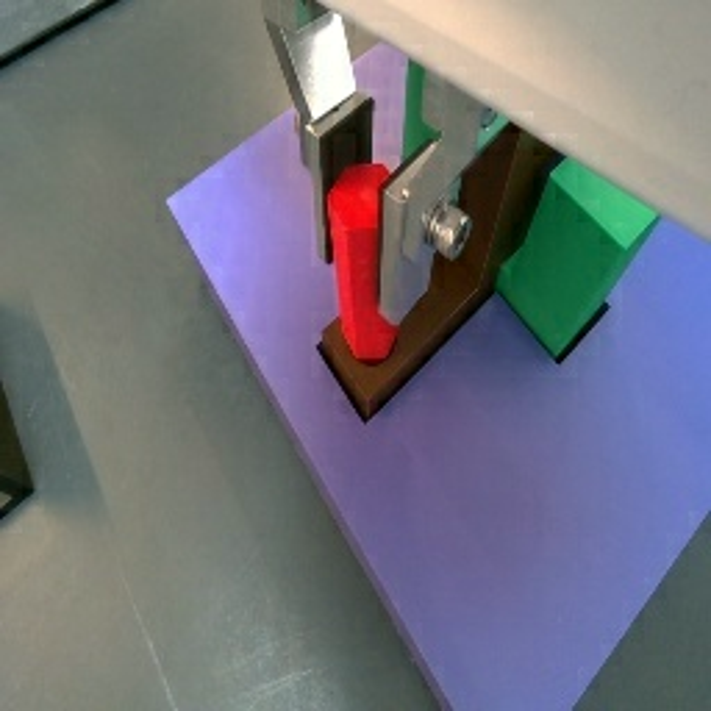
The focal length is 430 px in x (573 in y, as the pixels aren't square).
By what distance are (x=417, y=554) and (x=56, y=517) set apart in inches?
7.29

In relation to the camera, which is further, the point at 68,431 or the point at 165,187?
the point at 165,187

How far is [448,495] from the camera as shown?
16.2 cm

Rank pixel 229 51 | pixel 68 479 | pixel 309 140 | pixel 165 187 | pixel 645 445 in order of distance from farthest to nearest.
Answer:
pixel 229 51, pixel 165 187, pixel 68 479, pixel 645 445, pixel 309 140

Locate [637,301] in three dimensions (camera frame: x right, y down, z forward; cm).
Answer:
(12.6, -1.8, 18.7)

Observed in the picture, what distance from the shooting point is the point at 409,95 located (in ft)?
0.602

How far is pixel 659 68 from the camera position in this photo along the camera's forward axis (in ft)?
0.174

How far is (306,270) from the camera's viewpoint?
19.9 cm

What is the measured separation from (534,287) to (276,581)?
152 mm

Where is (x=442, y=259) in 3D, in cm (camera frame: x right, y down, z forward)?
(4.0, -3.0, 18.4)

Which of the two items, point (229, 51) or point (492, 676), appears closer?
point (492, 676)

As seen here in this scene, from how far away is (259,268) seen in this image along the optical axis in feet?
0.657

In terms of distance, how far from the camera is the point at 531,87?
6.5 centimetres

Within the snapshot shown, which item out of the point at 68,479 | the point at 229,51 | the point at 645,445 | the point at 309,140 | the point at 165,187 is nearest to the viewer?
the point at 309,140

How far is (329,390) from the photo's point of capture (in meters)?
0.178

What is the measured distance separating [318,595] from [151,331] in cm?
14.8

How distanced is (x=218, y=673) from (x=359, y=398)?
4.58 inches

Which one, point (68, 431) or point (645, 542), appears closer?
point (645, 542)

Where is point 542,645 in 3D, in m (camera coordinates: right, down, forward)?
(0.066, 0.073, 0.144)

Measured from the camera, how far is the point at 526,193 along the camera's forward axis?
0.498 ft

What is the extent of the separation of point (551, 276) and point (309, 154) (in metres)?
0.094

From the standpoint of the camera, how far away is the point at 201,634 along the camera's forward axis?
199 millimetres

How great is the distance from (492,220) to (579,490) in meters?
0.082
